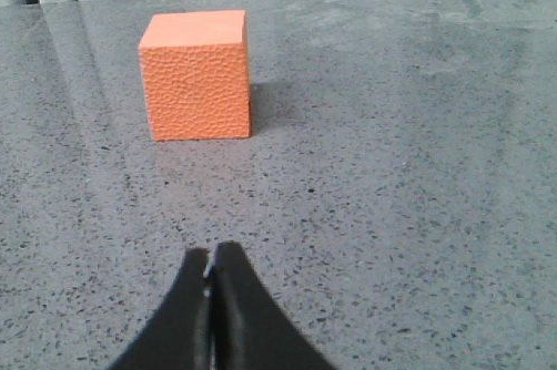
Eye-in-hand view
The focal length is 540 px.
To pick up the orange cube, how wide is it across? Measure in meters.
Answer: Around 0.059 m, I'd say.
